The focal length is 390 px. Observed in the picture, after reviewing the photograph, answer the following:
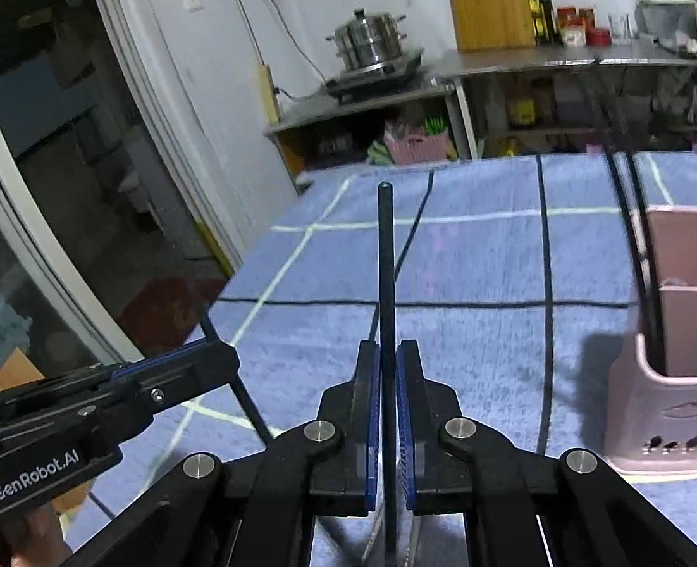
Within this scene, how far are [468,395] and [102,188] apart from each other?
3577 mm

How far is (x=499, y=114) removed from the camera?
4.309 ft

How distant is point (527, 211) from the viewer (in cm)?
42.0

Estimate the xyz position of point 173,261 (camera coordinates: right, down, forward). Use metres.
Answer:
(-1.118, -0.124, 2.309)

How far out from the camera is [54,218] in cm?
251.9

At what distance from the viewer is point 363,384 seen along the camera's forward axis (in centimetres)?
9.7

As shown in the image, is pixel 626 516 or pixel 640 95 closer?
pixel 626 516

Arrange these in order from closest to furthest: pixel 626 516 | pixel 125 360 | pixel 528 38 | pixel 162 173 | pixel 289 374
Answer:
pixel 626 516, pixel 289 374, pixel 125 360, pixel 528 38, pixel 162 173

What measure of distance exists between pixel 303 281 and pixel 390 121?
1.022 metres

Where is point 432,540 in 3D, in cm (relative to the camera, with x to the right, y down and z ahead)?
(4.9, 16.5, 20.6)

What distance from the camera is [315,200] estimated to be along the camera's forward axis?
0.634 m

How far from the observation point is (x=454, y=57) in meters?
1.237

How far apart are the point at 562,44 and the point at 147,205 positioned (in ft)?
8.179

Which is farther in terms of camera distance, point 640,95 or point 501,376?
point 640,95

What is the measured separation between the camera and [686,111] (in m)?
0.940

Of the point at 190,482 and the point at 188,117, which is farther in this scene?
the point at 188,117

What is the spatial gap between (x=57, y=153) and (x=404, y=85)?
2.948 meters

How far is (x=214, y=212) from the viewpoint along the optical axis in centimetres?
133.5

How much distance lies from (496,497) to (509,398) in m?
0.231

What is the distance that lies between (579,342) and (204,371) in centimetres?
27.0

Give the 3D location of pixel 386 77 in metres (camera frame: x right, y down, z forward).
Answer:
(0.112, -0.660, 1.126)

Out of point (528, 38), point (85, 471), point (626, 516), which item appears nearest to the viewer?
point (626, 516)

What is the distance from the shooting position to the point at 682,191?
0.337 meters
